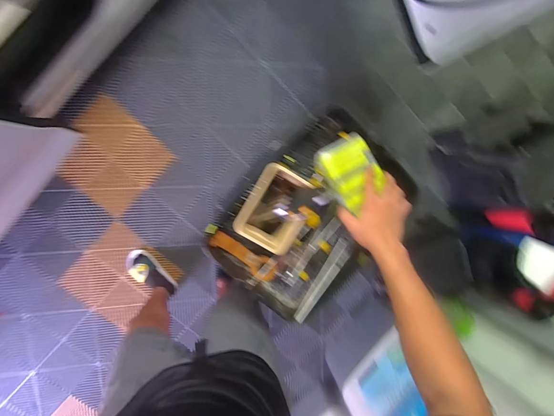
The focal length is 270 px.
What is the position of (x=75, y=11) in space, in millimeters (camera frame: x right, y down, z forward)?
(-637, -622, 854)

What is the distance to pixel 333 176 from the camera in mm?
557

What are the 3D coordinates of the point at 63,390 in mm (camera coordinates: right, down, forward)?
(-1012, 865, 1282)

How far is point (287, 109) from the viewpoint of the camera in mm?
1266

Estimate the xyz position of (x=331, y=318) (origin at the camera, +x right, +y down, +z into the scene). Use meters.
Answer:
(0.287, 0.580, 1.419)

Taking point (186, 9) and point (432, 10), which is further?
point (186, 9)

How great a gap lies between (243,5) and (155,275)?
4.237 feet

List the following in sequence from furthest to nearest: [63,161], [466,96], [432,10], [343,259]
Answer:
[466,96]
[63,161]
[432,10]
[343,259]

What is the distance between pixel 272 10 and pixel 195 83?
48.8 cm

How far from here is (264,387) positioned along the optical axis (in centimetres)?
48.0

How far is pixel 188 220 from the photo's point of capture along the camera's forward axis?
1274mm

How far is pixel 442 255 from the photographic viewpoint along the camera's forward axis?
4.186 feet

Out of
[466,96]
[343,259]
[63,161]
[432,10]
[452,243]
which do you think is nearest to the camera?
[343,259]

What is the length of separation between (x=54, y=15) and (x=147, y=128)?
45.0cm

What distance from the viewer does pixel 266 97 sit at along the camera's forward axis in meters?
1.250

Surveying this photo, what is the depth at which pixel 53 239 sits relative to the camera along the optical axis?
3.980 feet

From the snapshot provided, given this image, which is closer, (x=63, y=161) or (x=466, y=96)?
(x=63, y=161)

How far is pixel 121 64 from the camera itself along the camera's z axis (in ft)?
3.593

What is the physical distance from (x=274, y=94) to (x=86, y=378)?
5.324ft

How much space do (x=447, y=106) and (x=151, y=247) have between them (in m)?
1.702

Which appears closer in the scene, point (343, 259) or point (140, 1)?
point (343, 259)

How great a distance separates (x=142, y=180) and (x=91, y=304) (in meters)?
0.609

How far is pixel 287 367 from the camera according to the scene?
1.405m
